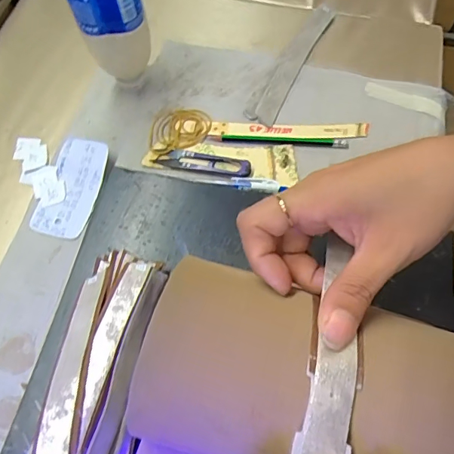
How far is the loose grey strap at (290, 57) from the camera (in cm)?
50.6
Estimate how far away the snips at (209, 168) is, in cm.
44.7
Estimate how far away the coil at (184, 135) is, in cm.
47.0
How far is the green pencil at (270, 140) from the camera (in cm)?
46.2
